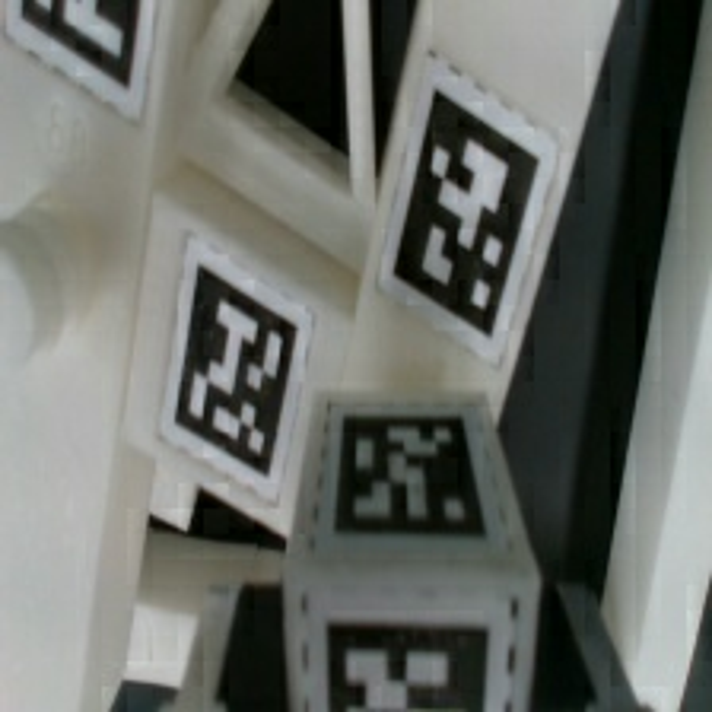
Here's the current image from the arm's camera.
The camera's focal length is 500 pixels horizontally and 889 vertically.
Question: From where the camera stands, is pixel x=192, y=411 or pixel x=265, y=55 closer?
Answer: Between pixel x=192, y=411 and pixel x=265, y=55, the one that comes first in depth is pixel x=192, y=411.

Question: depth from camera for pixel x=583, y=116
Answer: The photo places pixel x=583, y=116 at a depth of 8.9 cm.

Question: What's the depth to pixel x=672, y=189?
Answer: In this image, the depth of pixel x=672, y=189 is roughly 17.9 cm.

